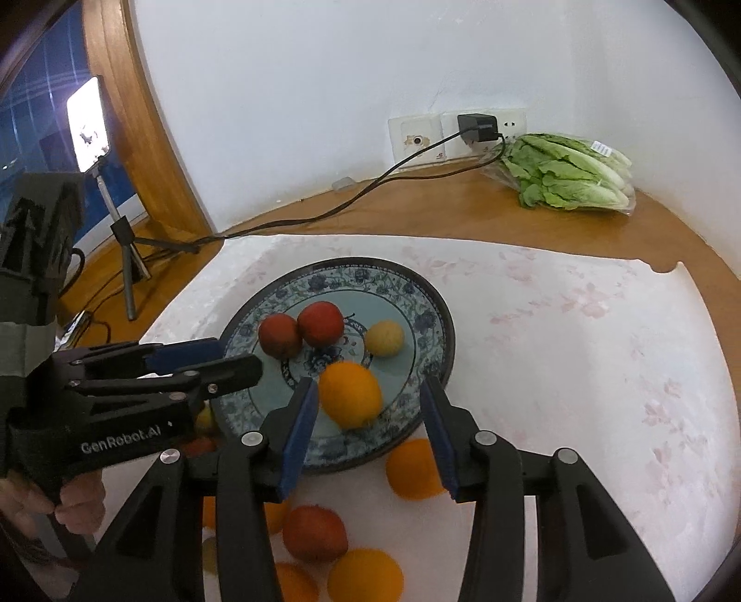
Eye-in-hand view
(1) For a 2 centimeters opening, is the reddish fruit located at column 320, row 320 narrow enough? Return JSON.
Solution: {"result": false}
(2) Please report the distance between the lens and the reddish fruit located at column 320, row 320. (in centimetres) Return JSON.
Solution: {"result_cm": 18.3}
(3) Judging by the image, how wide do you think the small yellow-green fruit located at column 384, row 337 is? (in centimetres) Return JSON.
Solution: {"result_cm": 2.4}
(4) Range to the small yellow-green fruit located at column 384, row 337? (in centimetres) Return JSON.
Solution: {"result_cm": 17.3}
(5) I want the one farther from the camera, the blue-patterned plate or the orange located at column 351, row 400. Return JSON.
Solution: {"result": "blue-patterned plate"}
